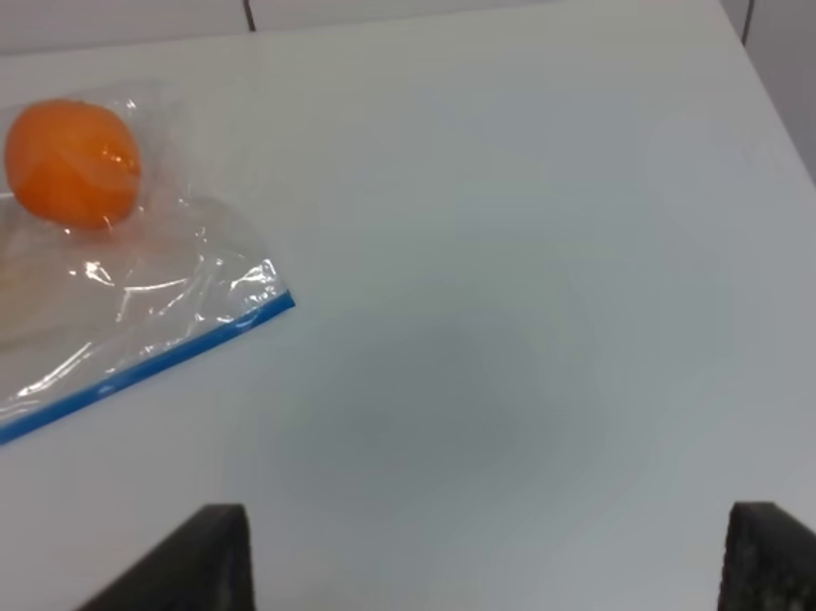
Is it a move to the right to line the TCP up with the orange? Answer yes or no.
No.
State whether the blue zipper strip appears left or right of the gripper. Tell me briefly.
Left!
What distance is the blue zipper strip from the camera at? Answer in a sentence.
It's about 0.495 m away.
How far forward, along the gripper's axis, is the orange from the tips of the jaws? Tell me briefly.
The orange: 0.398 m.
